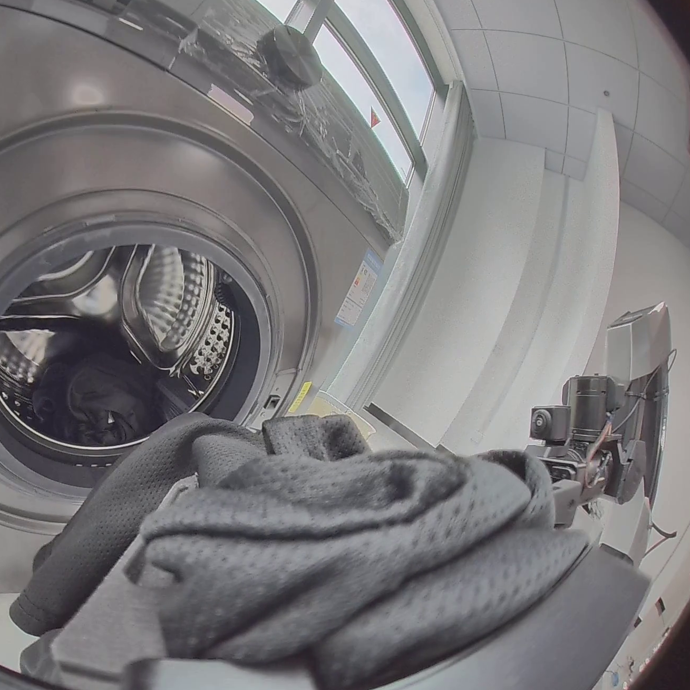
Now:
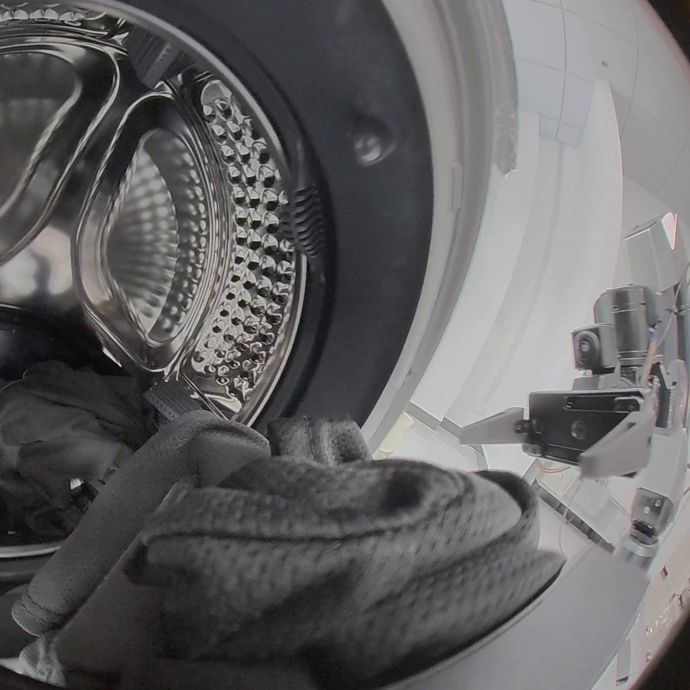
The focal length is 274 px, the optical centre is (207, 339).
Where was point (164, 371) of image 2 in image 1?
[170, 370]
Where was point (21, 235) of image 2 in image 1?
[89, 280]
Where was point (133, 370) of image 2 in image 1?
[149, 366]
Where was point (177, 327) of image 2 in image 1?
[181, 341]
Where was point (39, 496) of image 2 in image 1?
[90, 422]
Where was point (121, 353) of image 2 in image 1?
[142, 355]
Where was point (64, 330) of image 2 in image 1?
[108, 335]
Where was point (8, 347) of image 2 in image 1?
[72, 343]
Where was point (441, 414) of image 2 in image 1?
[434, 440]
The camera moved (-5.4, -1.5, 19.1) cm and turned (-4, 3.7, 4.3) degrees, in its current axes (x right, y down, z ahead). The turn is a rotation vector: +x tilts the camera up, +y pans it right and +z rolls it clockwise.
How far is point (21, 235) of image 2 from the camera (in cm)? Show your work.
Same point in image 1: (89, 280)
Lens distortion: too large to triangulate
Depth ≈ 22.0 cm
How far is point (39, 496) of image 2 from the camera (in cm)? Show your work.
Same point in image 1: (90, 422)
Lens distortion: too large to triangulate
Depth ≈ 16.9 cm
